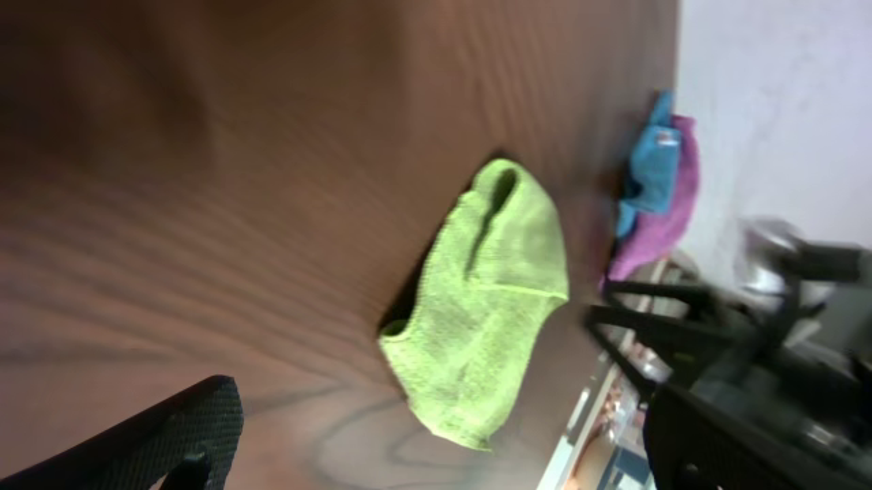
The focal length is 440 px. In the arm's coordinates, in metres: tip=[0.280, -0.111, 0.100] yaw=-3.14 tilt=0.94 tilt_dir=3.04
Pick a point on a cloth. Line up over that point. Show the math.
Cloth: pixel (495, 279)
Spot straight below the gripper: (175, 241)
Offset right in the image ≈ 0.201 m
Offset up in the image ≈ -0.122 m
Image right, in the arm's axes = (cos(yaw), sin(yaw)) = (cos(-3.14), sin(-3.14)) = (-1.000, -0.002)
Image up, in the arm's axes = (-sin(yaw), cos(yaw)) = (0.002, -1.000)
Move = offset right × image right + offset up × image up = 0.201 × (-1.000, -0.002) + (-0.122) × (0.002, -1.000) = (-0.201, 0.122) m
Target = tip + move = (0.280, -0.111) + (-0.201, 0.122) = (0.079, 0.011) m
Distance to move = √((-0.201)² + 0.122²) = 0.235 m
Already lined up (within 0.02 m)? 0.235 ≥ 0.02, so no
